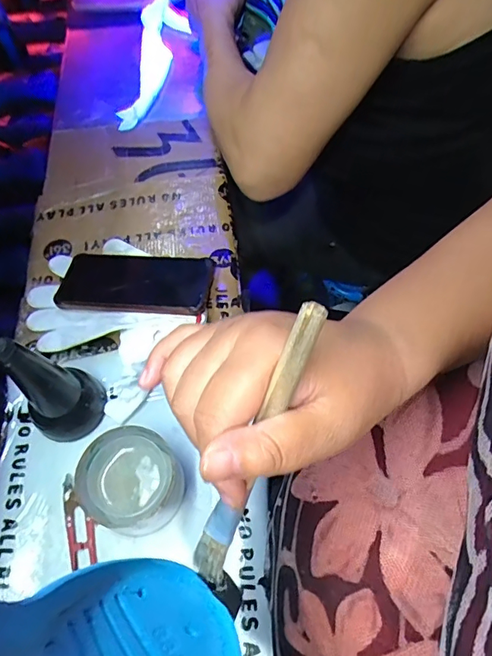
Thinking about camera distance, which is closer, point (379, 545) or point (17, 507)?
point (379, 545)

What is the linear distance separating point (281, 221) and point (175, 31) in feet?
1.378

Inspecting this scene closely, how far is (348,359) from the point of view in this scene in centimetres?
21.2

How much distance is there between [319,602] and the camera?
0.849ft

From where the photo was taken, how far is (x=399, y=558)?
0.763ft

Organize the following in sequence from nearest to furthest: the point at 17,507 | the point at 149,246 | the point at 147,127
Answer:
the point at 17,507 < the point at 149,246 < the point at 147,127

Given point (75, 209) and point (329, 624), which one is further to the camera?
point (75, 209)

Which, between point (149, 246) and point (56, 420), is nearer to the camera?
point (56, 420)

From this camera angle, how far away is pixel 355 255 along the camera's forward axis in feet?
2.407

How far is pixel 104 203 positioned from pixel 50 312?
0.565 feet

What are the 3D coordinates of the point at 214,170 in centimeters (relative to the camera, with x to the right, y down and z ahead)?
(-4.3, -21.8, 64.8)

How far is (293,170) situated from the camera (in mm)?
485

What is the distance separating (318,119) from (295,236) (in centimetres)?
27.9

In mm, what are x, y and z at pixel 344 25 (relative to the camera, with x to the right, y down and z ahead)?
(91, -278, 431)

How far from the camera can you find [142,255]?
0.566 meters

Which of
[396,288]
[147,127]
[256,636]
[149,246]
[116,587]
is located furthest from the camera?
[147,127]

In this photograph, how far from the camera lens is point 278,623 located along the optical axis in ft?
0.950

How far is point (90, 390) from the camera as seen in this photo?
1.480ft

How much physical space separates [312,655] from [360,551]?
0.214ft

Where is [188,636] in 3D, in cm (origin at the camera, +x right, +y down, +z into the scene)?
(-2.6, 14.1, 21.4)

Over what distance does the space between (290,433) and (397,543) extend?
0.101m

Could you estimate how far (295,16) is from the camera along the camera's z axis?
443 mm

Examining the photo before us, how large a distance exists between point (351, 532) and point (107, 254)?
427 mm
